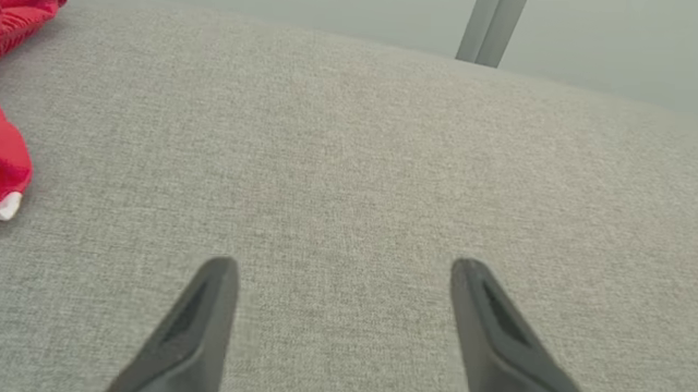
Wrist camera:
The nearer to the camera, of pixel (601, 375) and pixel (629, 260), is pixel (601, 375).
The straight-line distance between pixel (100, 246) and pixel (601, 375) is 19.7 cm.
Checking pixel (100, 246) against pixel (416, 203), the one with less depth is pixel (100, 246).
